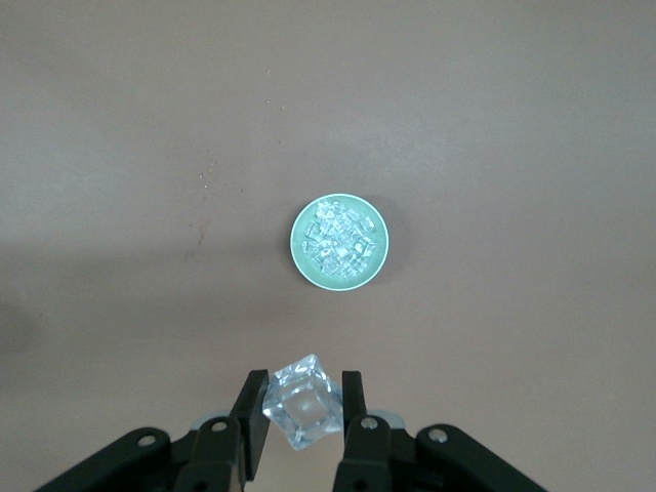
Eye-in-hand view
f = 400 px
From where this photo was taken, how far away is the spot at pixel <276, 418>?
Approximately 17.7 cm.

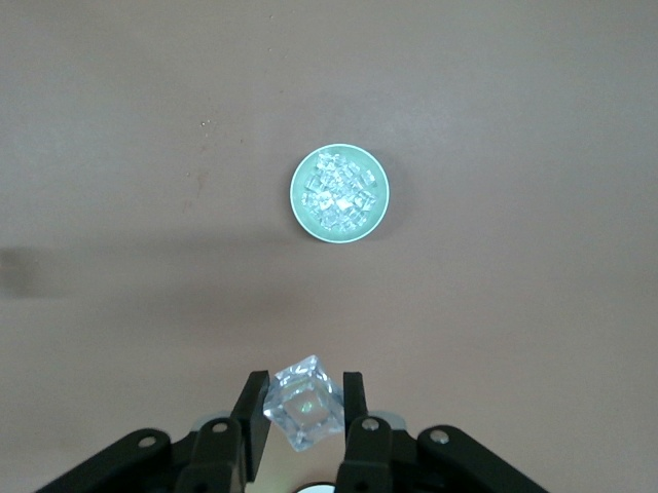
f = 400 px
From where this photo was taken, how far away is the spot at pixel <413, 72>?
Approximately 56.1 cm.

